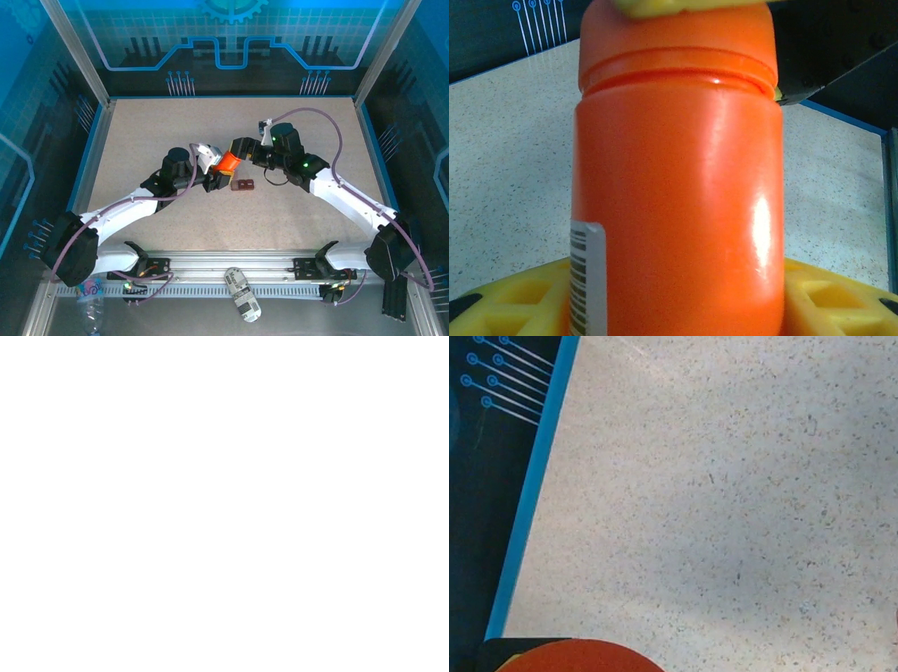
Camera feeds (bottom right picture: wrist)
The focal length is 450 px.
range to point (661, 402)	522 mm
farther target (point (754, 642), point (860, 662))	Point (754, 642)
3D distance between point (514, 655) and point (835, 483)	269 mm
point (486, 520) observed depth	695 mm
line length point (797, 550) to point (661, 402)	254 mm
